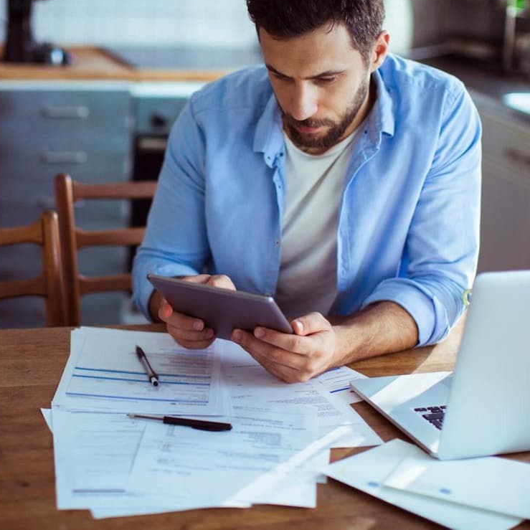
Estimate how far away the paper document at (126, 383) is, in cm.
147.5
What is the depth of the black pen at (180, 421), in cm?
133.0
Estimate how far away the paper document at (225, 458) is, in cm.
126.4
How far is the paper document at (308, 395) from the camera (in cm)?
144.2
